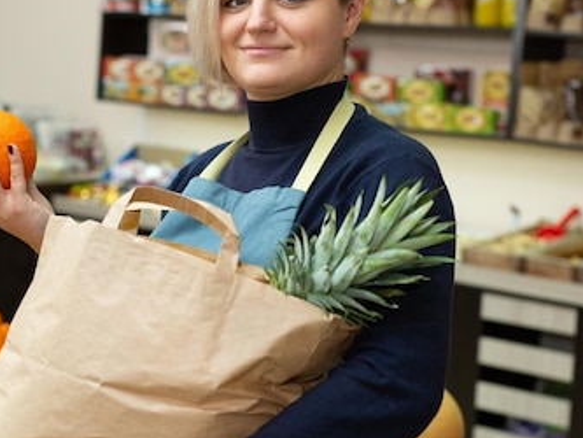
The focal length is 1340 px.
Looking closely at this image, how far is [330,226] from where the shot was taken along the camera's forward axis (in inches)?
56.4

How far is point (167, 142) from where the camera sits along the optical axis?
589 cm

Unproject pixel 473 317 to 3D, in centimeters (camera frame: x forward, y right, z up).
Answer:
(430, 58, -32)

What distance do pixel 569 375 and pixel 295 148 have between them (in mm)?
2664

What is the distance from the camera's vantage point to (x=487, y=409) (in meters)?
4.31

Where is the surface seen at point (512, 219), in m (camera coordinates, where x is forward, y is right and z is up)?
(4.79, 0.79, 0.00)

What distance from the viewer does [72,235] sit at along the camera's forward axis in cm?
141

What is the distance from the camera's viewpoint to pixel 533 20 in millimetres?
4500

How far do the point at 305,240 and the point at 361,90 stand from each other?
357 cm

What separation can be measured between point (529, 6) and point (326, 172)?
10.2ft

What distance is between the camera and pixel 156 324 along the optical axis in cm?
136

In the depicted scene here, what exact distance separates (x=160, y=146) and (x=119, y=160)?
21cm

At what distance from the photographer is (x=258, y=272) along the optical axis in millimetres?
1421

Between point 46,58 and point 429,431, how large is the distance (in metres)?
4.27

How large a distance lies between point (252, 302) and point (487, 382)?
3.06 meters

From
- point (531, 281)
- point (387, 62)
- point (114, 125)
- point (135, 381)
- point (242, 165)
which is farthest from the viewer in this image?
point (114, 125)

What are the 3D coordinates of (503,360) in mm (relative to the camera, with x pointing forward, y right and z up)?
(4245, 671, -447)

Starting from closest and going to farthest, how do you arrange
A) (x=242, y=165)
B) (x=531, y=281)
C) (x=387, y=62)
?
1. (x=242, y=165)
2. (x=531, y=281)
3. (x=387, y=62)

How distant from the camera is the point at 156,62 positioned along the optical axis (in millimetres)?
5578

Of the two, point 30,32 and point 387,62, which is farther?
point 30,32

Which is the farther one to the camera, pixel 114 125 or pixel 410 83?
pixel 114 125

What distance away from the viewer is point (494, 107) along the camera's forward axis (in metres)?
4.71

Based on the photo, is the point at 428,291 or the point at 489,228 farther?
the point at 489,228
